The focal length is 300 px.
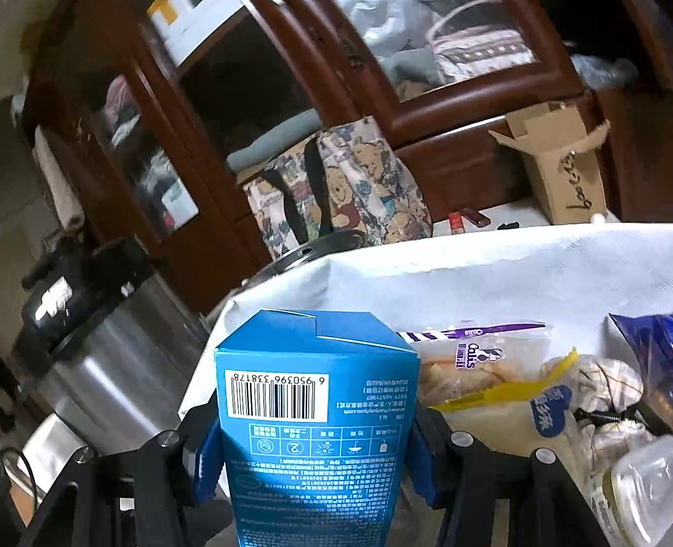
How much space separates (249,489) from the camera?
0.08m

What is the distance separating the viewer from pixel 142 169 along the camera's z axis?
78.5 cm

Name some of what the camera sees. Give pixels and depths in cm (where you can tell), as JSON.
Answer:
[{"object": "small jar", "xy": [639, 487]}, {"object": "blue carton", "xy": [314, 403], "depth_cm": 7.9}, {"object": "white fabric bin", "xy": [467, 266], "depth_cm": 18.0}, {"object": "blue bag", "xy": [669, 354]}]

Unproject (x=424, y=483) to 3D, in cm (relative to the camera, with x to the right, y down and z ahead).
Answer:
(2.7, 5.9, 7.0)

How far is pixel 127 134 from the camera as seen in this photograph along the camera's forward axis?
2.361ft

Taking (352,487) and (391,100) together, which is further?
(391,100)

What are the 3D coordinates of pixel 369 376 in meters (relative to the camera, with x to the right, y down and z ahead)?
(0.009, 0.028, 0.080)

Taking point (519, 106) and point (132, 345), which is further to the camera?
point (519, 106)

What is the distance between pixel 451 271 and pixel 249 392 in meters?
0.15

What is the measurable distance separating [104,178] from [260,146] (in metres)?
0.64

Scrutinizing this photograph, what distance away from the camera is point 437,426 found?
3.43 inches

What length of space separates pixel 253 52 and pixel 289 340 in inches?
24.05

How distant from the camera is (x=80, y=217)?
35.03 inches

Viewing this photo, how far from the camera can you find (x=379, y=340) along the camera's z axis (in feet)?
0.31

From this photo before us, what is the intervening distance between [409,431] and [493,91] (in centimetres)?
49.7

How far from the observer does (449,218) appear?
19.35 inches

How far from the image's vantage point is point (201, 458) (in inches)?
2.59

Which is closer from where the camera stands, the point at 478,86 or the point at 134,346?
the point at 134,346
